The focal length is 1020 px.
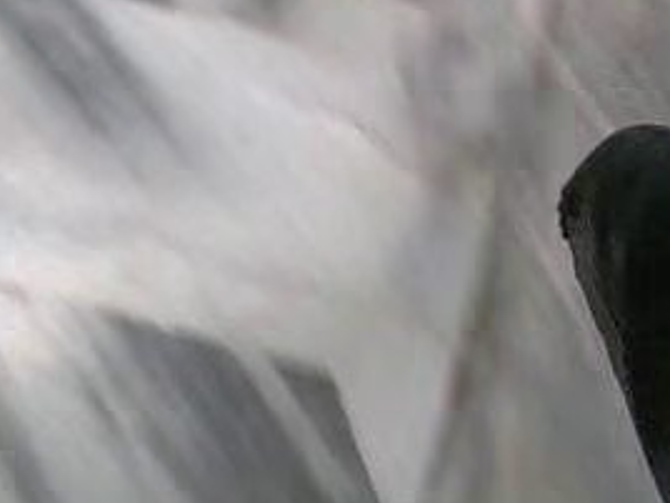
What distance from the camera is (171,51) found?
0.911 m

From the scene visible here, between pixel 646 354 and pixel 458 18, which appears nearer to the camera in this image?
pixel 646 354

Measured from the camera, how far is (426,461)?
84.8 centimetres

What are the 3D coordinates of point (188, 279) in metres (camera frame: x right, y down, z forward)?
(-0.123, 0.023, 0.841)

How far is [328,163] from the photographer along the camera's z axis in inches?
36.05

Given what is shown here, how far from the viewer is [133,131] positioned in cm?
87.2

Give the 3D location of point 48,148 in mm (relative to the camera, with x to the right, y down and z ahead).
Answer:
(-247, -87, 844)

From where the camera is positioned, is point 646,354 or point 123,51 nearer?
point 646,354

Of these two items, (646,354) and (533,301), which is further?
(533,301)

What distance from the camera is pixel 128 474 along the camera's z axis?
0.771 meters

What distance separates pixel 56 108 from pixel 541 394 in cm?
47.8

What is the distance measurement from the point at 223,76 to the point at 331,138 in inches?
4.49

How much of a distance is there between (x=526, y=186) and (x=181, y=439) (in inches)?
15.62

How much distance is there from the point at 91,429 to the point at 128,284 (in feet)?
0.395

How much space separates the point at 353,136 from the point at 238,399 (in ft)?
0.875

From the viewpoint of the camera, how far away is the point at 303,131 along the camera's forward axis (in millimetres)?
920

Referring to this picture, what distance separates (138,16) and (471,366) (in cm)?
42.9

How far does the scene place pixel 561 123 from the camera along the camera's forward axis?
3.291 ft

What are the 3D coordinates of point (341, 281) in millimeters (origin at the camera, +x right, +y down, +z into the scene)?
(3, 24, 880)

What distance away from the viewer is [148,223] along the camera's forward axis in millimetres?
847

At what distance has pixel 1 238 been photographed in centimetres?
80.6
